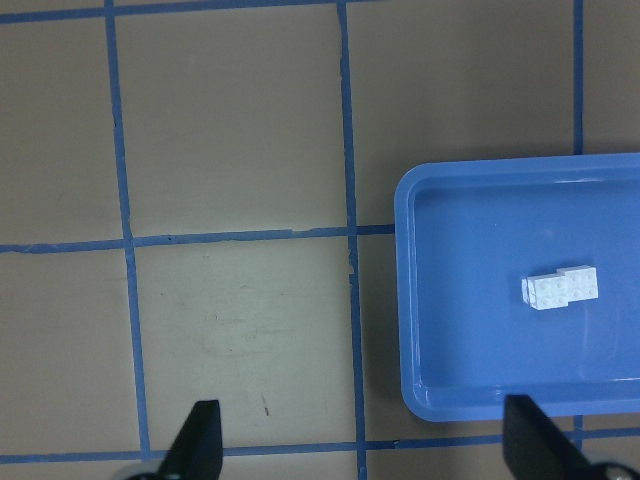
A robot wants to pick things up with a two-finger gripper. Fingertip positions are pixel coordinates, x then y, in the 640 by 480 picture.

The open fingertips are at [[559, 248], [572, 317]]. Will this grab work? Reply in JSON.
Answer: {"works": true}

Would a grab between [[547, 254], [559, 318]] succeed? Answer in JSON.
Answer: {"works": true}

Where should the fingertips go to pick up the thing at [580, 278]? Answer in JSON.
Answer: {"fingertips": [[551, 260], [562, 311]]}

